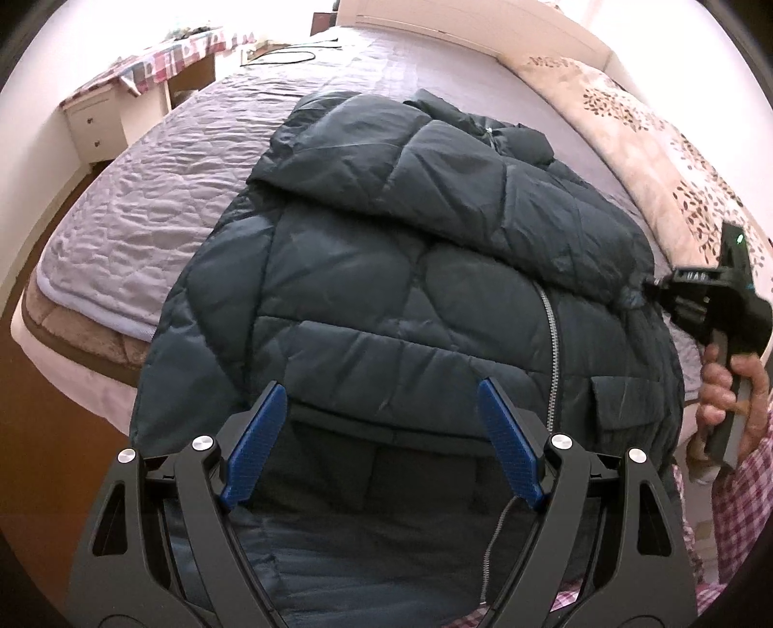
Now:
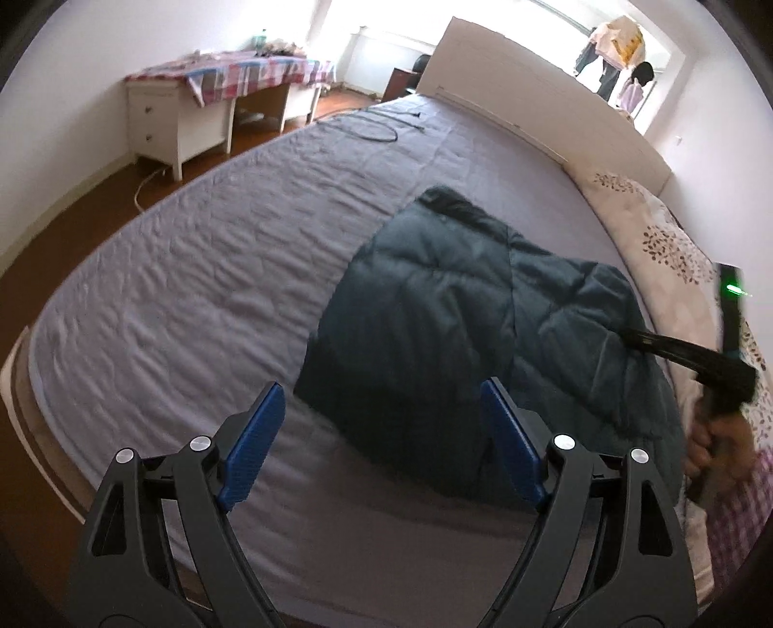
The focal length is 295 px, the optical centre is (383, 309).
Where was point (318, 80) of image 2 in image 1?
[240, 43]
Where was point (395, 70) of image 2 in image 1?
[315, 14]
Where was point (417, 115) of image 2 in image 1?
[335, 40]
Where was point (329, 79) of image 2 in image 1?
[251, 40]
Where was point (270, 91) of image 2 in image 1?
[197, 65]
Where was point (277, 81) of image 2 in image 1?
[201, 54]
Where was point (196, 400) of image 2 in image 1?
[166, 220]
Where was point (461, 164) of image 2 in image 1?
[378, 62]
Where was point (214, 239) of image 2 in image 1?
[173, 145]
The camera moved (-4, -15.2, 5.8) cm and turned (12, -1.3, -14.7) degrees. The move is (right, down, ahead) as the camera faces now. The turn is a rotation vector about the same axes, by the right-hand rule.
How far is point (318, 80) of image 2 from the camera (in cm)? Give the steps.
In image 1: (240, 43)
Lens distortion: too large to triangulate
Estimated depth ≈ 144.4 cm
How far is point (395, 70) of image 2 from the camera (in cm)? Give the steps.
In image 1: (315, 14)
Lens distortion: too large to triangulate
Estimated depth ≈ 218.4 cm
